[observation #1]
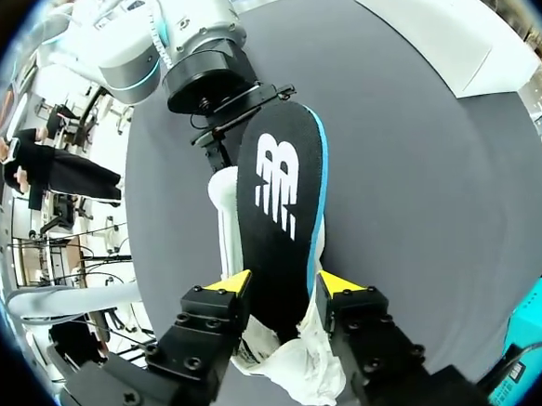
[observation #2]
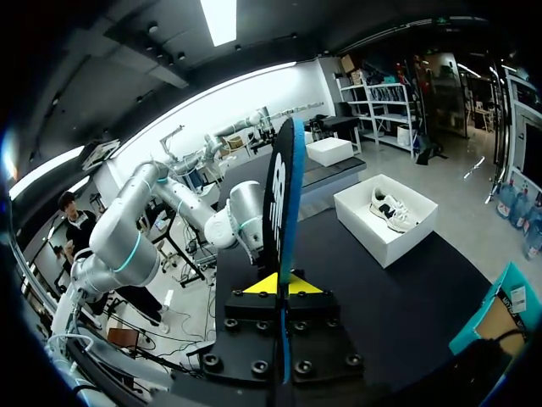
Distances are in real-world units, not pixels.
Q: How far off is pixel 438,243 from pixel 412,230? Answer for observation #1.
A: Roughly 0.04 metres in a straight line.
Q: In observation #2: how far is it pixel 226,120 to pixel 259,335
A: It's about 4.77 metres.
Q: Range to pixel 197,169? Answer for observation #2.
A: 3.85 metres, roughly.
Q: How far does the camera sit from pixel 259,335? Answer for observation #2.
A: Looks like 0.06 metres.
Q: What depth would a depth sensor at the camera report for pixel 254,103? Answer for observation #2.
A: Looks like 3.95 metres.
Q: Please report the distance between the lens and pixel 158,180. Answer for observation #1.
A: Depth: 0.32 metres.
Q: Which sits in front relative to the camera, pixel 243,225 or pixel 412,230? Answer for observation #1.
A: Pixel 243,225 is the nearer one.
